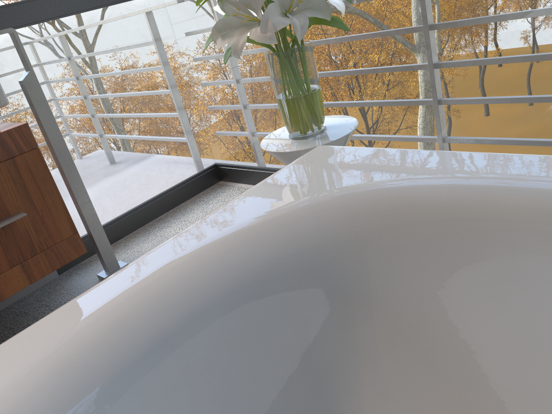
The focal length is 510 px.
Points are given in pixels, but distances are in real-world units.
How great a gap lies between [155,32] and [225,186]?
5.31m

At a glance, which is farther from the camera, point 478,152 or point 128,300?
point 478,152

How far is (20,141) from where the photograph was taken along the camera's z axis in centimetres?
160

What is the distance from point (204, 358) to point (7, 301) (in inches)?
61.3

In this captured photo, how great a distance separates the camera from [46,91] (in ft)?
14.0

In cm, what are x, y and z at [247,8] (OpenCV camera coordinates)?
(-7, -51, 130)

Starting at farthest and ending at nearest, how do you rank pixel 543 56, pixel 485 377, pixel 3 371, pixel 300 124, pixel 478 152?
pixel 543 56
pixel 300 124
pixel 478 152
pixel 485 377
pixel 3 371

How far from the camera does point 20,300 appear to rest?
2.10 m

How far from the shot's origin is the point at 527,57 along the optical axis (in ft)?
14.0

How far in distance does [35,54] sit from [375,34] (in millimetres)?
5130

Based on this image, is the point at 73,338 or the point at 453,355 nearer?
the point at 73,338

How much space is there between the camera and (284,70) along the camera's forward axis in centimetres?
141

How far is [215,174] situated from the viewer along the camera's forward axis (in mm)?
2780

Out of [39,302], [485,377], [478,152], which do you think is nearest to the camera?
[485,377]

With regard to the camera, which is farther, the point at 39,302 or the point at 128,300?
the point at 39,302

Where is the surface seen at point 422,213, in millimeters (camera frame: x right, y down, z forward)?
(273, 11, 947)

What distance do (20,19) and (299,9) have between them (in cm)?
128

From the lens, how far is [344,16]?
3536 cm

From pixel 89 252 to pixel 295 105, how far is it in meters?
1.35

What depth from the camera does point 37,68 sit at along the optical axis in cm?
421

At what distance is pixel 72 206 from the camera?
22.8 feet

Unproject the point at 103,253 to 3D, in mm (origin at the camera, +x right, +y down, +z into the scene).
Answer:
(-689, 187, 2043)

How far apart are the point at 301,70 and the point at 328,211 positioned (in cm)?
56
